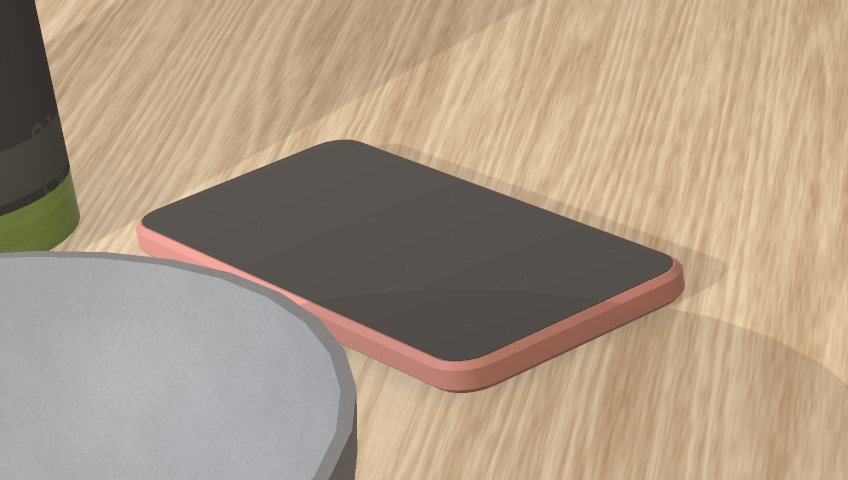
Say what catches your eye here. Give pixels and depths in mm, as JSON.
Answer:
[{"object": "phone", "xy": [417, 262], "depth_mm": 757}]

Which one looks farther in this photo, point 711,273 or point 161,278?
point 711,273

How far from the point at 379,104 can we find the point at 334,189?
0.08 m

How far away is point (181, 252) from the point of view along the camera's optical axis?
31.10 inches

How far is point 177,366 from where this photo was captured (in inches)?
25.04

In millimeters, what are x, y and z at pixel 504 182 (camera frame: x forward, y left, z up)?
(818, -22, 15)

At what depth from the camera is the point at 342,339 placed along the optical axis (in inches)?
28.91

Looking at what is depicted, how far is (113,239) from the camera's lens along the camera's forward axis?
0.82 m

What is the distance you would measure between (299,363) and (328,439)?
2.3 cm

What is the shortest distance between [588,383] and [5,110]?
0.19 meters

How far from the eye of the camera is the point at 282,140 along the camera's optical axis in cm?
87.4

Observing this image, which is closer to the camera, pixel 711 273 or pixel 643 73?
pixel 711 273

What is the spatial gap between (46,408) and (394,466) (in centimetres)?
7.9

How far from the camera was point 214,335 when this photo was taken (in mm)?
629

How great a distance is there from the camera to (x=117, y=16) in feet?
3.29

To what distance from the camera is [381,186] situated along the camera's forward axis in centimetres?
80.7

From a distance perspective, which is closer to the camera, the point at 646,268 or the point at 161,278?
the point at 161,278

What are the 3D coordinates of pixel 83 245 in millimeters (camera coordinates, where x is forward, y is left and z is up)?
(823, 92, -1)
